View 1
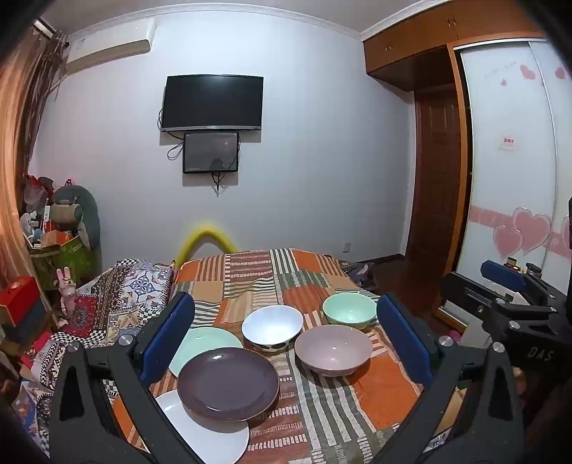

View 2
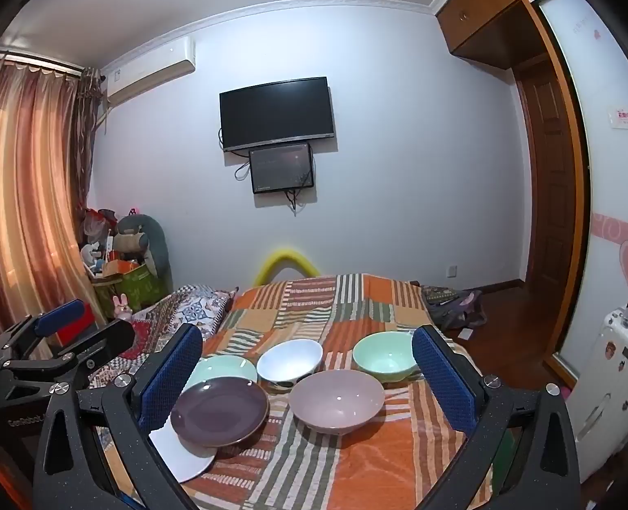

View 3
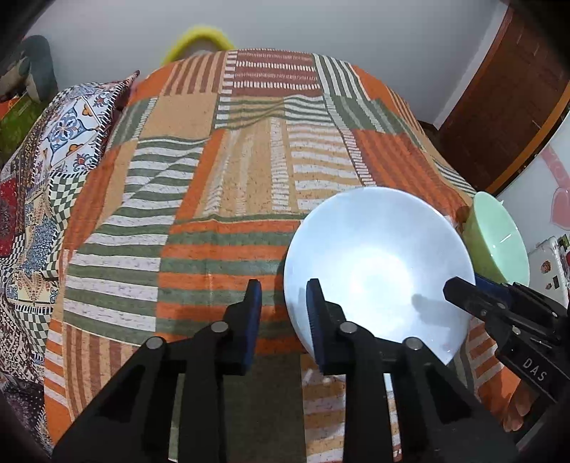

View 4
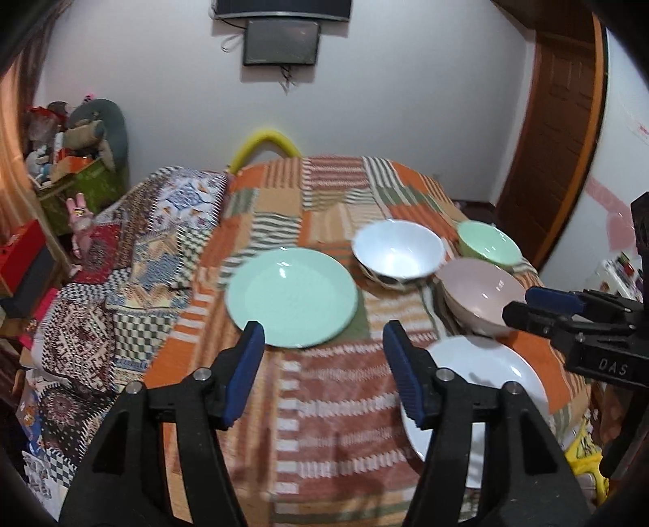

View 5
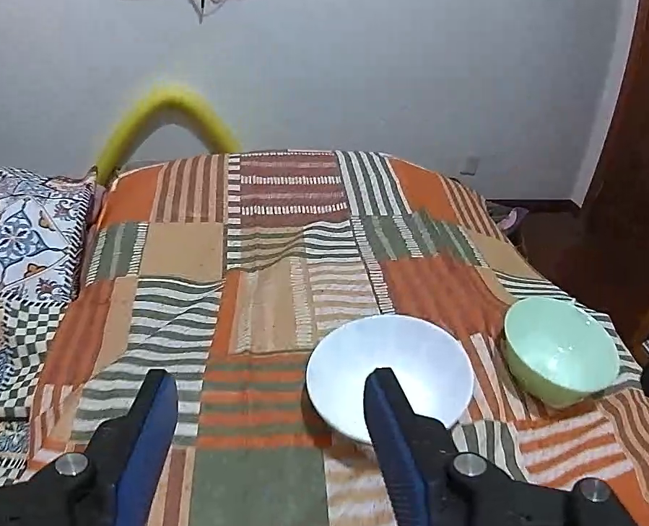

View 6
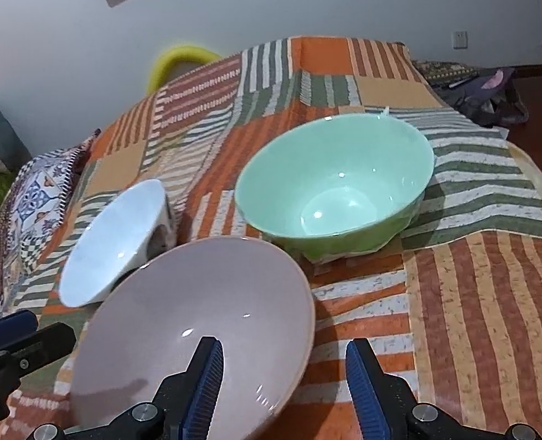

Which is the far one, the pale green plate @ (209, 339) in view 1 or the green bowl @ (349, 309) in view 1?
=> the green bowl
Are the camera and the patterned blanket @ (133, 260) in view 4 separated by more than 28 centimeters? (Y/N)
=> Y
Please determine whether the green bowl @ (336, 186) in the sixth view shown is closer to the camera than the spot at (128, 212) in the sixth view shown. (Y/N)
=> Y
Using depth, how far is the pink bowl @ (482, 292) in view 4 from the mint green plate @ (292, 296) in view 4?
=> approximately 29.8 centimeters
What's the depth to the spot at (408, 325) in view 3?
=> approximately 14.3 centimeters
